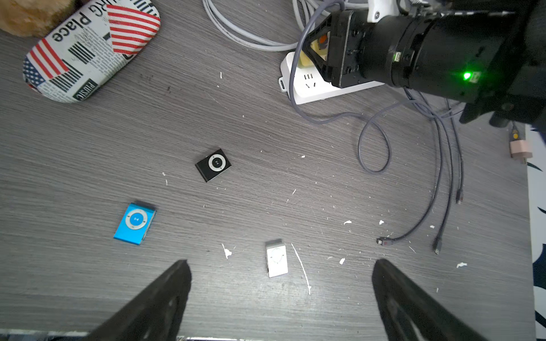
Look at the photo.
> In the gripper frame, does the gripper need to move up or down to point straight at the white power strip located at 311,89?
up
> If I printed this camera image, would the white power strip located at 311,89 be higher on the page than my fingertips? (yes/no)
yes
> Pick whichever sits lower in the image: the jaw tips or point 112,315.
point 112,315
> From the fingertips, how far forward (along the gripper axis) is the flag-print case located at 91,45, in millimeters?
187
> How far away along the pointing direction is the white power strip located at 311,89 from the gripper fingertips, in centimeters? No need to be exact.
26
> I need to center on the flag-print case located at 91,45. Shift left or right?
left
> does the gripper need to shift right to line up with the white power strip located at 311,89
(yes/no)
yes
